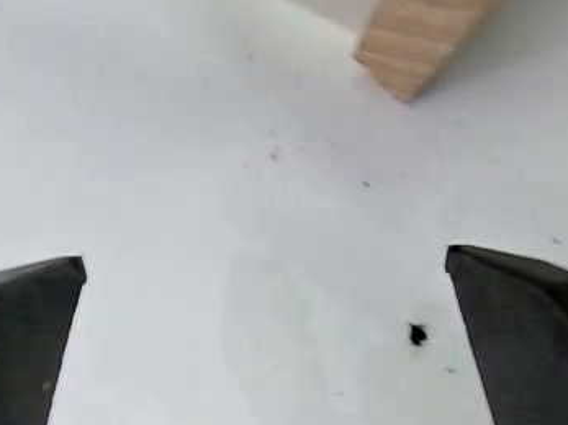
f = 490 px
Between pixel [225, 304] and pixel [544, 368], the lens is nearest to pixel [544, 368].
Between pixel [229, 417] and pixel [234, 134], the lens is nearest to pixel [229, 417].
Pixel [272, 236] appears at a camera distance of 0.167m.
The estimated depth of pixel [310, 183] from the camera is 0.175m.
